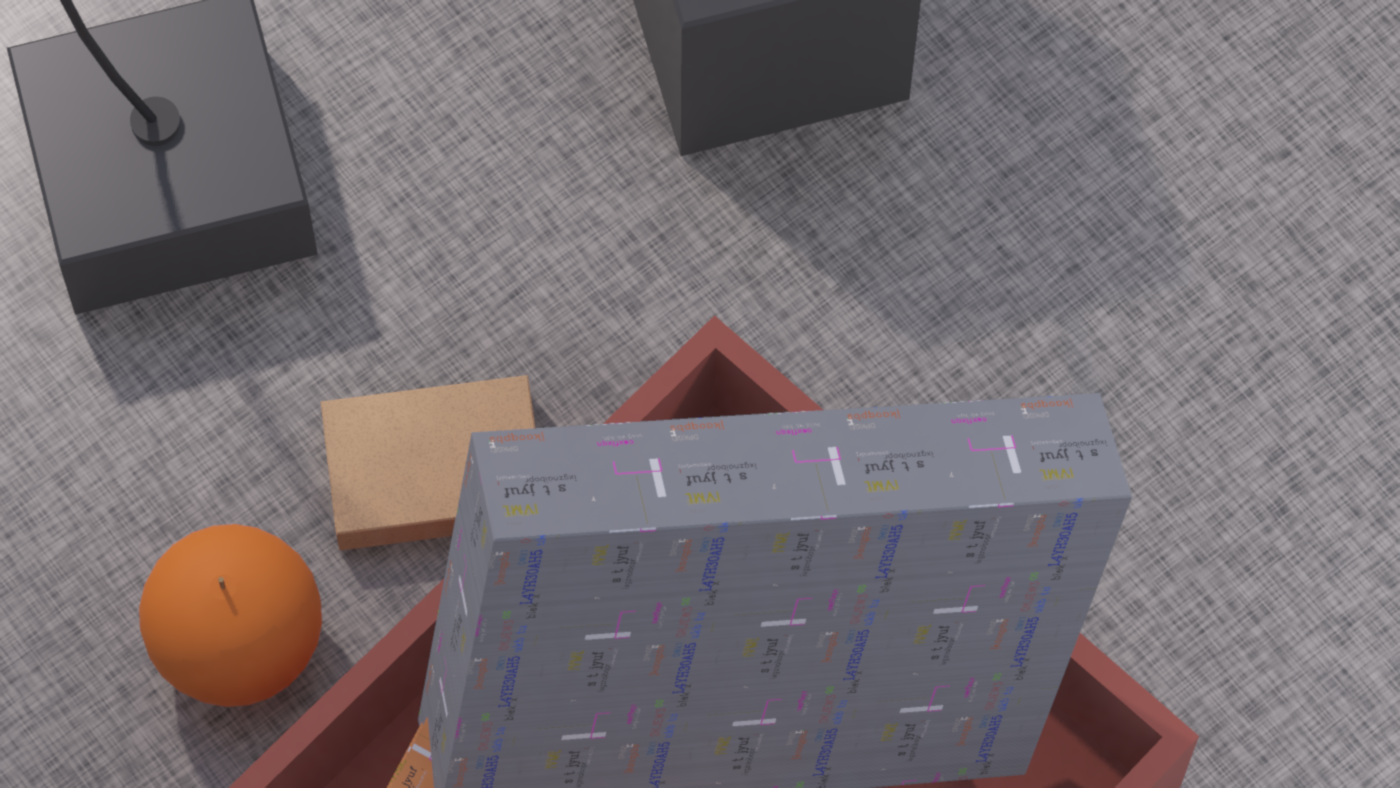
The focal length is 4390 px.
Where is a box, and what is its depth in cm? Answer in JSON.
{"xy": [411, 456], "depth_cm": 208.3}
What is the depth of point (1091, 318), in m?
2.138
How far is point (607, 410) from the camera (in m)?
2.118
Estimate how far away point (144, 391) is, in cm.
212.0
